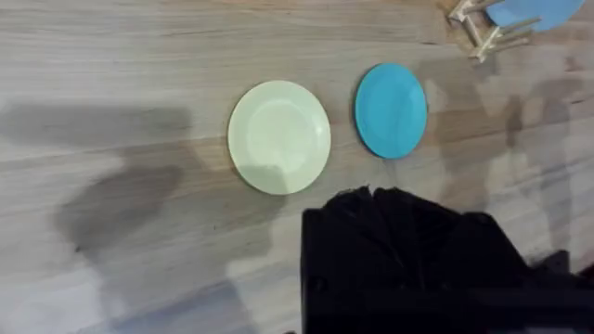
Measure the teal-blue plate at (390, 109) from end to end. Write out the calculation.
True span ≈ 11.5 cm
Opposite edges: (390, 63), (390, 159)
Span in pixels = 159 − 63 = 96 px
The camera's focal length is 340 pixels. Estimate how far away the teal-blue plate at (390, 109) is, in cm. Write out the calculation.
Depth = focal length × true span / span in pixels = 340 × 11.5 / 96 = 40.7 cm
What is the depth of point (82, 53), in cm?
26.6
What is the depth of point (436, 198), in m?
0.47
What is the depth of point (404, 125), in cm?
42.5
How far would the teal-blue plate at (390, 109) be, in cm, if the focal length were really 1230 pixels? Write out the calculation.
Depth = focal length × true span / span in pixels = 1230 × 11.5 / 96 = 147.3 cm
